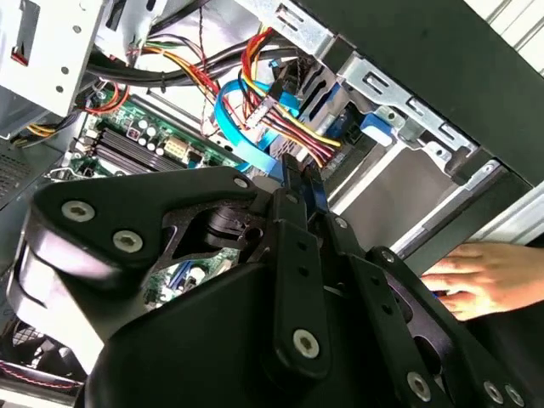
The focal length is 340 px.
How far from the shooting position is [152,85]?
0.823ft

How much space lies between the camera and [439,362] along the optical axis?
0.311 feet

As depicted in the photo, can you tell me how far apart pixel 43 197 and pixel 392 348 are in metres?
0.082

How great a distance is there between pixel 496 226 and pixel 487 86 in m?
0.334

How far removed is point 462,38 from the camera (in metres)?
0.134

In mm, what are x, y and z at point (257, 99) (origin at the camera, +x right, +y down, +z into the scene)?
(-7, -49, 159)

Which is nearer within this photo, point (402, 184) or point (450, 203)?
point (450, 203)

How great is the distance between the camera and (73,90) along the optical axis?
156 millimetres

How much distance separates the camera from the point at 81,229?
0.221 ft

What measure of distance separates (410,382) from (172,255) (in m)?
0.069

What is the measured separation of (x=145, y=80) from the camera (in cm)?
24.5

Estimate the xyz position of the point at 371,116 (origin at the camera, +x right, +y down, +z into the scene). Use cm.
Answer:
(5.0, -4.3, 16.9)

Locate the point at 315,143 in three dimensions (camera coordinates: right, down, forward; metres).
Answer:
(0.024, -0.031, 0.177)

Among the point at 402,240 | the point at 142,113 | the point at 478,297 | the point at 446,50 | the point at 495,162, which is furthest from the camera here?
the point at 478,297

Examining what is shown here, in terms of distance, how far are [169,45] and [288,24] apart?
0.569 feet

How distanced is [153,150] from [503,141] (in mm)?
281

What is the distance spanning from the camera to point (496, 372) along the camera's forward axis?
3.44 inches

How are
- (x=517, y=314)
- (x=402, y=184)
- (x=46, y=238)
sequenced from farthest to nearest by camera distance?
1. (x=517, y=314)
2. (x=402, y=184)
3. (x=46, y=238)

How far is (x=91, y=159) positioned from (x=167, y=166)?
0.080m

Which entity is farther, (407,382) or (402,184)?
(402,184)

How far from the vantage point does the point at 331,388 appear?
6.6cm

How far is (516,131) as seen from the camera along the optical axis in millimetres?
156

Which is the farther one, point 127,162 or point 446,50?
point 127,162
